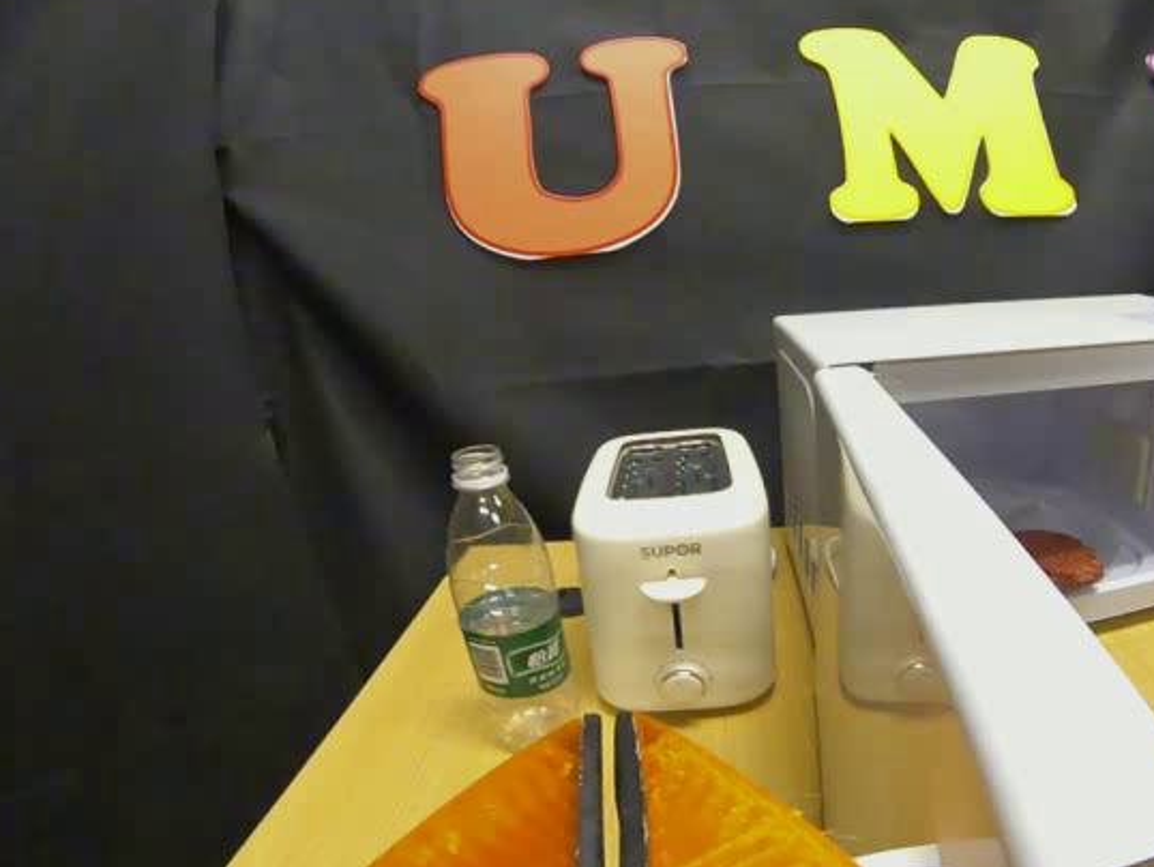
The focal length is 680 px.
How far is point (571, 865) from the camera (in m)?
0.08
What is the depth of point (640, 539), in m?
0.40
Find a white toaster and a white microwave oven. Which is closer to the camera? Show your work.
White toaster: pixel (672, 569), depth ≈ 40.1 cm
White microwave oven: pixel (1052, 460), depth ≈ 59.0 cm
Comparison: 40.1 < 59.0
Closer: white toaster
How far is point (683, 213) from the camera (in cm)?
78.1
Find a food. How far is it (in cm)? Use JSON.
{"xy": [1060, 556], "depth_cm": 43.0}
